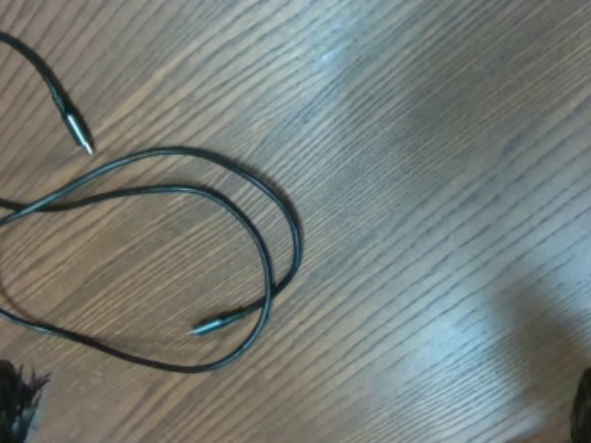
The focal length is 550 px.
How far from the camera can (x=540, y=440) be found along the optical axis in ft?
1.186

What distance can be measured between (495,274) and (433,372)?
0.274 ft

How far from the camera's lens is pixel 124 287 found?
39.9 cm

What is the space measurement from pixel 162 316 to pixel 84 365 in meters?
0.083

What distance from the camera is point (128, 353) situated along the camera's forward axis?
419 millimetres

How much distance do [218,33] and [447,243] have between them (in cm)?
19.1

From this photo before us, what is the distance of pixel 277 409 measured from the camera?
1.359 feet

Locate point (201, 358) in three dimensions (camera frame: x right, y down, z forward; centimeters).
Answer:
(-6.8, 10.0, 41.0)

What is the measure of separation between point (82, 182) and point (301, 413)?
227 mm

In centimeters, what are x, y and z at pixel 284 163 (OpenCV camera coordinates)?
(-0.7, -3.7, 34.6)

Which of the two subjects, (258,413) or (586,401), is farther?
(258,413)

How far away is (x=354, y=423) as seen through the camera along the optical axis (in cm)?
40.7

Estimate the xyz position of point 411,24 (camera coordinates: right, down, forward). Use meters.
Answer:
(0.066, -0.111, 0.304)

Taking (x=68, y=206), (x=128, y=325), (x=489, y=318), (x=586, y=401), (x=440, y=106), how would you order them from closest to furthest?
1. (x=586, y=401)
2. (x=440, y=106)
3. (x=489, y=318)
4. (x=68, y=206)
5. (x=128, y=325)

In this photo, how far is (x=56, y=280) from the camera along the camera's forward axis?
0.407 metres

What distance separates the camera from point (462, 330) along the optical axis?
0.366 meters

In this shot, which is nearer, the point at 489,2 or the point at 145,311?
the point at 489,2

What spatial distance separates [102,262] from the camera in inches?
15.54

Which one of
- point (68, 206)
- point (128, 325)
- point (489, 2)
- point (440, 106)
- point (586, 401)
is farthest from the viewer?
point (128, 325)

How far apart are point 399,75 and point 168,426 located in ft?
1.035

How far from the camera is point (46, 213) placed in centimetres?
38.8

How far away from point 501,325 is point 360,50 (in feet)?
0.651

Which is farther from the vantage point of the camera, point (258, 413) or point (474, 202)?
point (258, 413)
